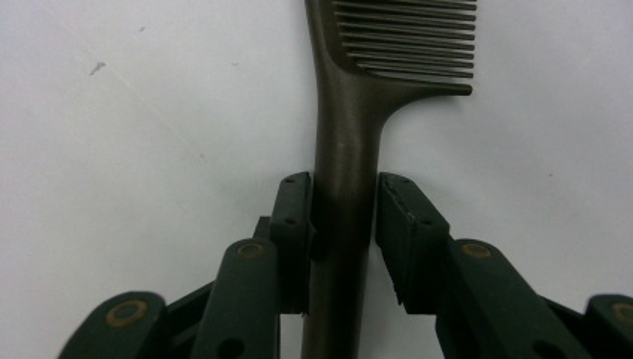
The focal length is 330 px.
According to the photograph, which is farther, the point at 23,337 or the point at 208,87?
the point at 23,337

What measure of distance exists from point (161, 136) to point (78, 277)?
0.062 m

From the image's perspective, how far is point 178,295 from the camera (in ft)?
0.383

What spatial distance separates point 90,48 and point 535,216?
0.503 feet

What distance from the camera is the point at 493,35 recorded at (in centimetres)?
9.7

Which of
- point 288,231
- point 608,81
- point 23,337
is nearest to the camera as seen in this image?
point 288,231

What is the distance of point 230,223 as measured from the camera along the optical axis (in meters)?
0.111

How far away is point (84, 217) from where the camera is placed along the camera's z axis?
0.366ft

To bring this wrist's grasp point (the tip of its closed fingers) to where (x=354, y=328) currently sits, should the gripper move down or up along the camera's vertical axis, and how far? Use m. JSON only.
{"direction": "down", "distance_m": 0.034}

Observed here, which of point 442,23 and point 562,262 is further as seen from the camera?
point 562,262

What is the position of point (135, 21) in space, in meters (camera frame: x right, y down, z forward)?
(-0.055, -0.048, 0.098)

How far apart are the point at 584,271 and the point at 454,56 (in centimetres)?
9.2

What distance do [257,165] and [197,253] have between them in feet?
0.126

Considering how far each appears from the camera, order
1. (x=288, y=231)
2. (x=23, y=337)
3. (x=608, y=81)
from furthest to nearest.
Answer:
(x=23, y=337) → (x=608, y=81) → (x=288, y=231)

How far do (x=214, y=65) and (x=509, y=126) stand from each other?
95mm

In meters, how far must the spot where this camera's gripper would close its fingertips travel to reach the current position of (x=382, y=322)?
0.048

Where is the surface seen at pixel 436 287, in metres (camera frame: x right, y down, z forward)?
(0.026, 0.023, 0.069)

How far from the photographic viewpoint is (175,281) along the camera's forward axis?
0.116m

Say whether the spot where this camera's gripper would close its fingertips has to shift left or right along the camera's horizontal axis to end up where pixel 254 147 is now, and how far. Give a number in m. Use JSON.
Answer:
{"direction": "left", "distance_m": 0.029}

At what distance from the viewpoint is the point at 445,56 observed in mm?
79

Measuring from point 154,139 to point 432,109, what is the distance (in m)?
0.090

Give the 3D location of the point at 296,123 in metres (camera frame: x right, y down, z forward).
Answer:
(-0.006, -0.018, 0.103)

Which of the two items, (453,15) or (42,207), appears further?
(42,207)

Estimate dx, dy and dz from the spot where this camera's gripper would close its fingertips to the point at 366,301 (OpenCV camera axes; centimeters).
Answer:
(0.9, 3.7, 0.3)

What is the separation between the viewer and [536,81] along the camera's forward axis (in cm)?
9.9

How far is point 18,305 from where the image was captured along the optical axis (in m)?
0.119

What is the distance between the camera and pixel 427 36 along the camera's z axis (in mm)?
79
